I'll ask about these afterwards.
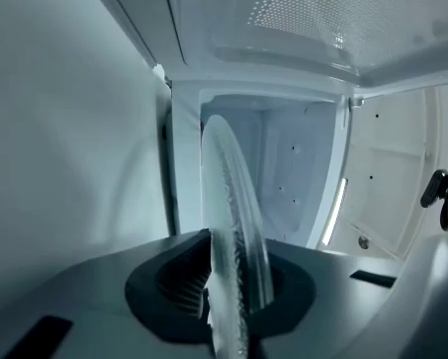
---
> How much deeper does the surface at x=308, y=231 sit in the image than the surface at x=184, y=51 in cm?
15.9
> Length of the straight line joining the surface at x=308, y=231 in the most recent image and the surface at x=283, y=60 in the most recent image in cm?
24.9
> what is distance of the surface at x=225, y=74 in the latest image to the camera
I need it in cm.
10.8
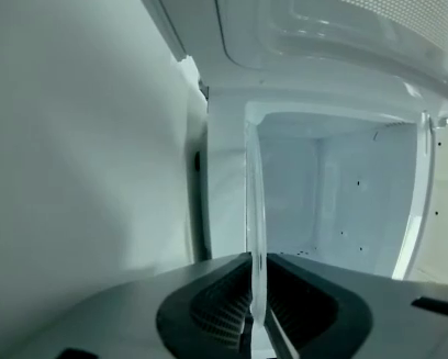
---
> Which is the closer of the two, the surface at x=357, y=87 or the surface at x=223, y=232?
surface at x=357, y=87
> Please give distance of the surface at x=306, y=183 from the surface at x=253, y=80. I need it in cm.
32.6
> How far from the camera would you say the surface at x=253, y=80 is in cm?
9.3
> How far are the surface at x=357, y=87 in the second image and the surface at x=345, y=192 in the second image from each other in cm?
25.6
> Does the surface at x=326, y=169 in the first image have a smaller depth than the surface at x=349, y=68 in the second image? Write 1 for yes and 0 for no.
0
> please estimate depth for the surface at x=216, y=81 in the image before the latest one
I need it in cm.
12.1
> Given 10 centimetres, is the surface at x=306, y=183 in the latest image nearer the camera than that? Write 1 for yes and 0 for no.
0
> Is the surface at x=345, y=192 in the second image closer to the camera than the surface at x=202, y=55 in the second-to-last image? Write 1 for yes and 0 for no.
0
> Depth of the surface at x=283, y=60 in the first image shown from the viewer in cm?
8.7
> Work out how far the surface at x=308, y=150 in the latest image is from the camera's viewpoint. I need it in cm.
34.4
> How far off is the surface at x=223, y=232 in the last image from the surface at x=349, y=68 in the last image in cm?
14.2
